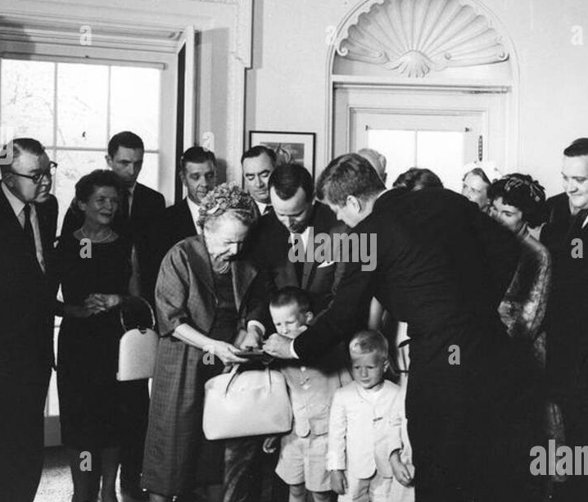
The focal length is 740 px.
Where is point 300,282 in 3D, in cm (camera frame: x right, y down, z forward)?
(3, 14, 320)

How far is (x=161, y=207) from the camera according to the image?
3.94 meters

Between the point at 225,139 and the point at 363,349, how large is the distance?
202cm

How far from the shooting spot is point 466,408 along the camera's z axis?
229cm

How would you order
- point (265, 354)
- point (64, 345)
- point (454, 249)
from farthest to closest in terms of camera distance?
point (64, 345) → point (265, 354) → point (454, 249)

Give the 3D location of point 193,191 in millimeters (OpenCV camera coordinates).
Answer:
(-510, -303, 3839)

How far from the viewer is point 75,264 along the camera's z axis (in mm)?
3511

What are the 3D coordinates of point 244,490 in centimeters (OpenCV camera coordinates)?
(-21, 102, 312)

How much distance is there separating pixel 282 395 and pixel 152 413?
1.67 ft

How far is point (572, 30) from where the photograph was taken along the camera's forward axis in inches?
178

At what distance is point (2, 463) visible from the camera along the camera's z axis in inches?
127

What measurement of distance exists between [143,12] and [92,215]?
1.42 metres

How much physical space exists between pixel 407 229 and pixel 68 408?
2.00 meters

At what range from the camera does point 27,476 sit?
11.0 ft

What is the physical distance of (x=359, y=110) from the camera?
467 cm

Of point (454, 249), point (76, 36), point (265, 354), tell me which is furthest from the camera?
point (76, 36)

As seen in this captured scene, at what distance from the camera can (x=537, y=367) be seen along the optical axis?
3035mm

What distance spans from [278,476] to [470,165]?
7.97 feet

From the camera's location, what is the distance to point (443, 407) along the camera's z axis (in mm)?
2306

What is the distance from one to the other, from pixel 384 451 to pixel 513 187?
4.00ft

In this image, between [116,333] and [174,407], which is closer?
[174,407]

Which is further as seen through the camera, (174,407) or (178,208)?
(178,208)

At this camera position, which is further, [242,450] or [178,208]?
[178,208]
